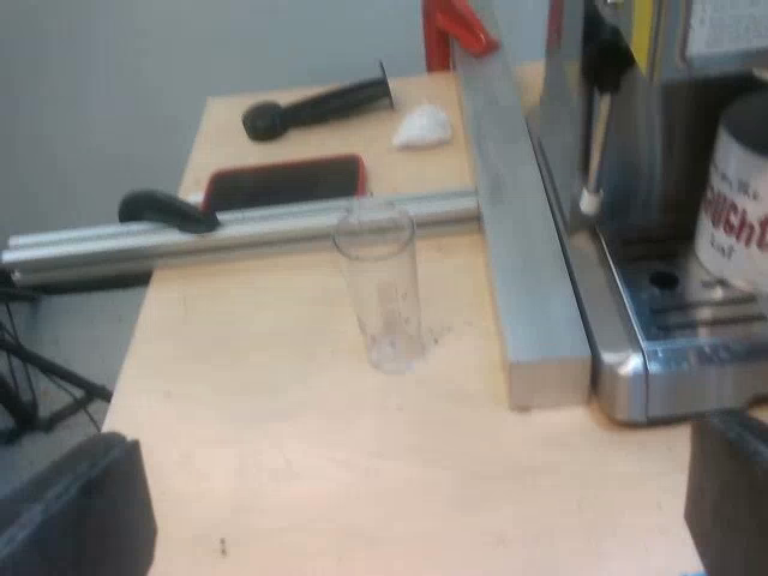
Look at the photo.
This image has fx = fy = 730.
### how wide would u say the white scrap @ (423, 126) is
5.2 cm.

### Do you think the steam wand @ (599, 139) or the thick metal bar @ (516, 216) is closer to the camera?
The steam wand.

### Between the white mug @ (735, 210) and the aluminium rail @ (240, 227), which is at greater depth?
The aluminium rail.

